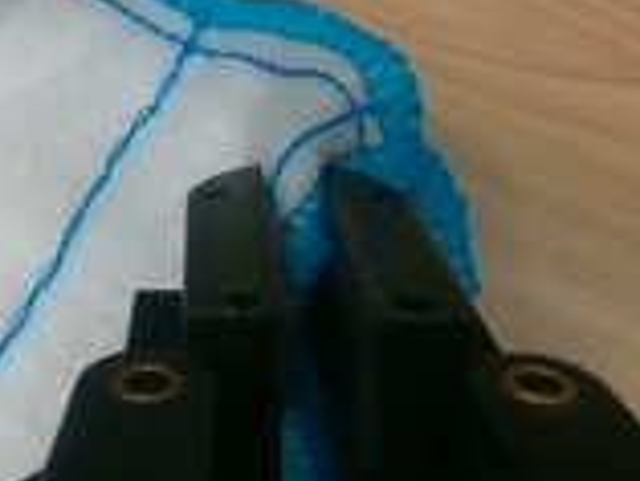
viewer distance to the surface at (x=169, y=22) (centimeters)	11.9
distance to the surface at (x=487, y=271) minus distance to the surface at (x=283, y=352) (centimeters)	6.2
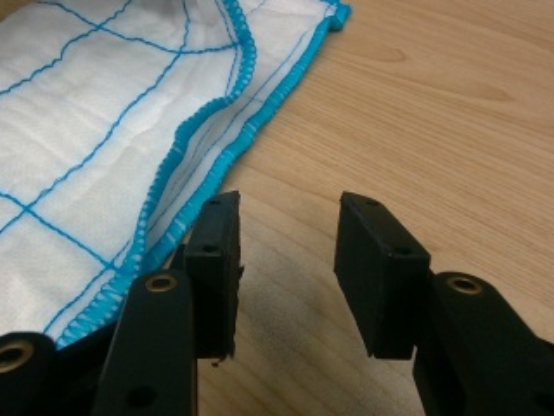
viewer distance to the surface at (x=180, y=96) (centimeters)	15.9
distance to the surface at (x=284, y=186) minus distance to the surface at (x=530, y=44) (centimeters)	-6.2
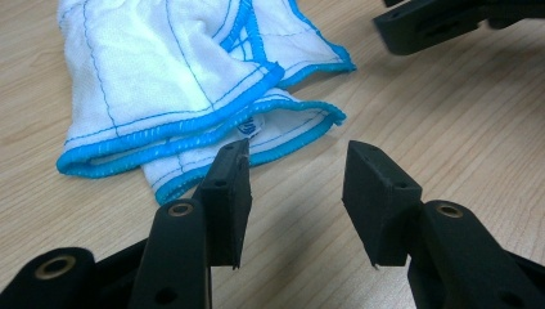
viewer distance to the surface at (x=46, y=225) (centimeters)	12.9
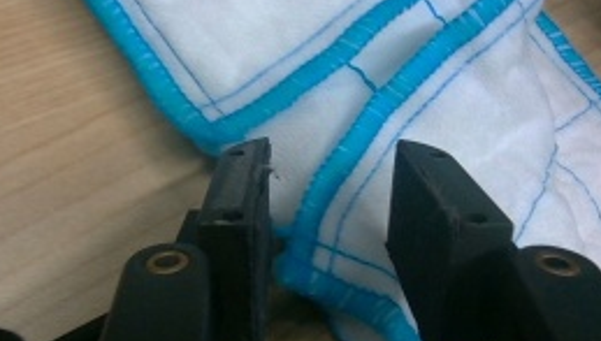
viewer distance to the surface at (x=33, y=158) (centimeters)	11.5
